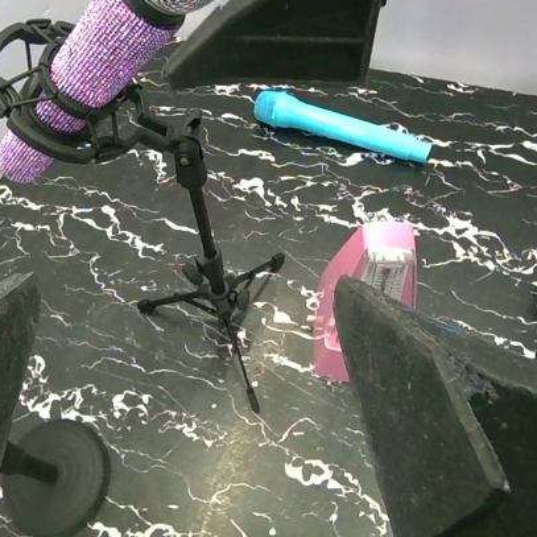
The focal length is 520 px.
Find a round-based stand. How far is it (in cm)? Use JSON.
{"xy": [57, 509], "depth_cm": 49.4}
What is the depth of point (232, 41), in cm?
19.8
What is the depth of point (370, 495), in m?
0.477
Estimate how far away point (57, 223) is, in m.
0.697
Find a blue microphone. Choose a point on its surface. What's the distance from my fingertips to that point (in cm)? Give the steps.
Where the fingertips would meet: at (185, 288), depth: about 14.9 cm
Blue microphone: at (279, 108), depth: about 69.7 cm
Ahead = object depth - fingertip depth = 69.7 - 14.9 = 54.8 cm
Right of the fingertips: about 11.9 cm
Down from the fingertips: about -17.4 cm
Straight-line distance = sqrt(ahead^2 + right^2 + down^2) = sqrt(54.8^2 + 11.9^2 + (-17.4)^2) = 58.7 cm
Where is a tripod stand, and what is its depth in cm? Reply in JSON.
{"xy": [221, 293], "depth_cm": 51.0}
